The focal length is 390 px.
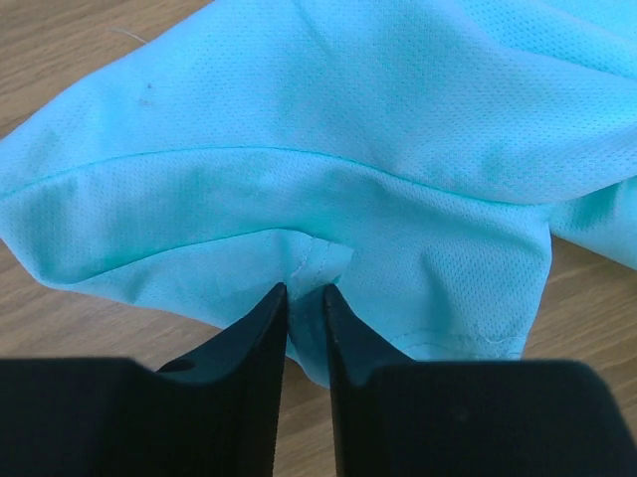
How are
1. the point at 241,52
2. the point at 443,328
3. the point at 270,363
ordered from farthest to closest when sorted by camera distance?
the point at 443,328 > the point at 241,52 > the point at 270,363

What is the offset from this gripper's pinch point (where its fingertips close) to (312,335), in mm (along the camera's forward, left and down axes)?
(-3, -3, 16)

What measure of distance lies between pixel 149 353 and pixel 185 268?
0.041 meters

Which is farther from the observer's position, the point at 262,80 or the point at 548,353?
the point at 548,353

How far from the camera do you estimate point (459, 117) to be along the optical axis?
124 millimetres

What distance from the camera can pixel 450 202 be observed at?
13.2 cm

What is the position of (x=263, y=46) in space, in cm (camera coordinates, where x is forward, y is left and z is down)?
(12.2, 1.8, -6.2)

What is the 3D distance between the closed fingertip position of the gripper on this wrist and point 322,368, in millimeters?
30

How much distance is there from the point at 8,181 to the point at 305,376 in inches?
4.94

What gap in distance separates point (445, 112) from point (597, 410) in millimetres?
110

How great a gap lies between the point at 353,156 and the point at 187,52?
0.204ft

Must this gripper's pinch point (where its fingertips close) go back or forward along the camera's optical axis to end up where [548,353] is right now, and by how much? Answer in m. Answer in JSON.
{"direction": "forward", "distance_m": 0.020}

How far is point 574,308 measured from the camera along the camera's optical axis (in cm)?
16.7

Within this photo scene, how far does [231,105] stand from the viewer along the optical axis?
0.416ft

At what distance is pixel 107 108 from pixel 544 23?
14.2cm

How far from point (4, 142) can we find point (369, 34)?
4.83 inches

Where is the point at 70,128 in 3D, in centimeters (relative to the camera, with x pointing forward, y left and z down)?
(12.4, 8.1, -3.7)

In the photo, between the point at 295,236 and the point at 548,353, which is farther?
the point at 548,353

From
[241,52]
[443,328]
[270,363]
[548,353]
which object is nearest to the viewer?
[270,363]

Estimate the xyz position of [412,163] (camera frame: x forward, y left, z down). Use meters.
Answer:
(0.128, -0.030, -0.026)

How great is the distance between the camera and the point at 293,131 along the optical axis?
0.131 m

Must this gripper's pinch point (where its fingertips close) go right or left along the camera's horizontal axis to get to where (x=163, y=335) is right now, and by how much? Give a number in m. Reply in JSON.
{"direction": "left", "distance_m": 0.055}

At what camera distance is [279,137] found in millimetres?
131

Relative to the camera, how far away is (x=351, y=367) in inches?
2.85

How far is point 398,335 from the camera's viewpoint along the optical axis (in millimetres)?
149

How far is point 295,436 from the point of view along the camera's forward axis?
162 millimetres
